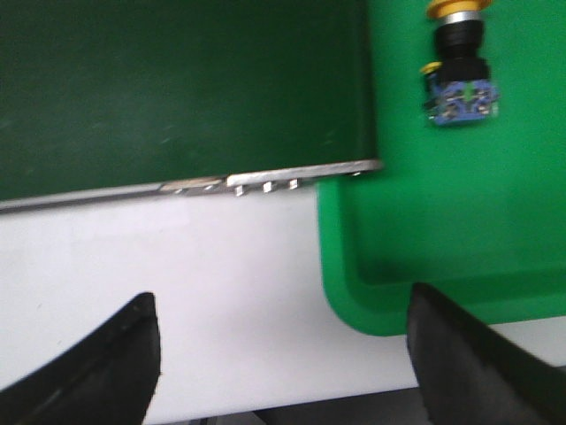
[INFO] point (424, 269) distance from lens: 28.3 centimetres
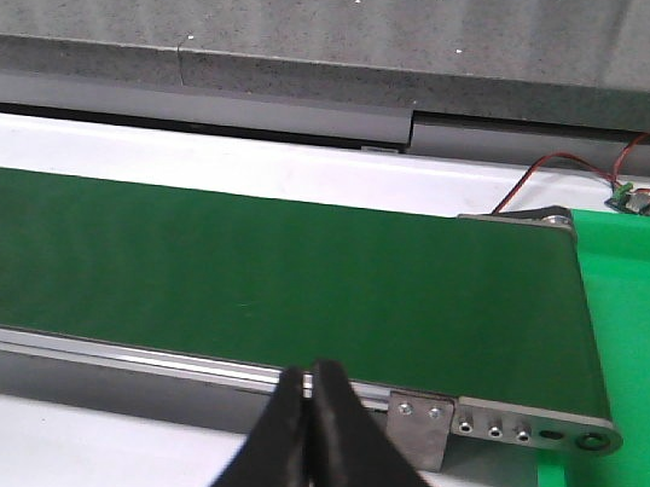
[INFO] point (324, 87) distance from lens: 54.9 centimetres
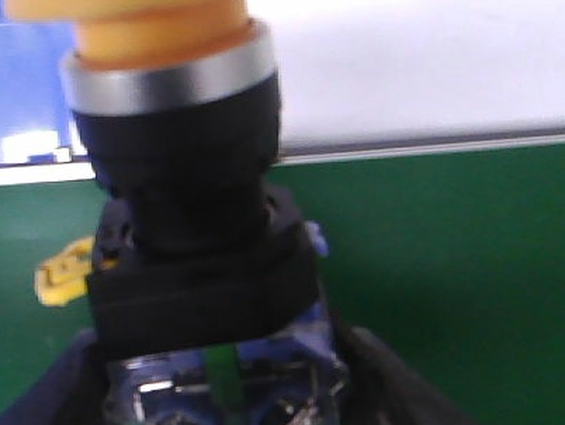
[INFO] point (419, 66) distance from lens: 25.3 centimetres
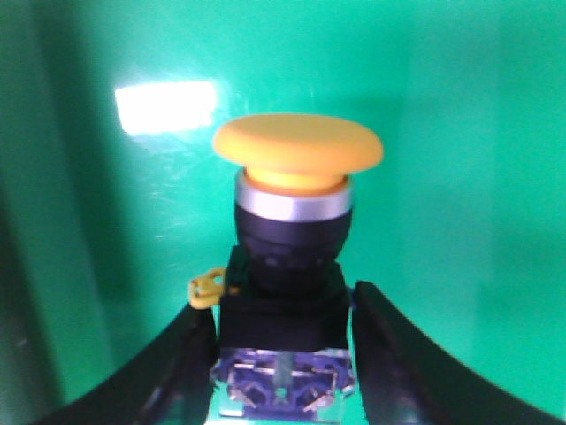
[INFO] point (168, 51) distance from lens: 16.1 centimetres
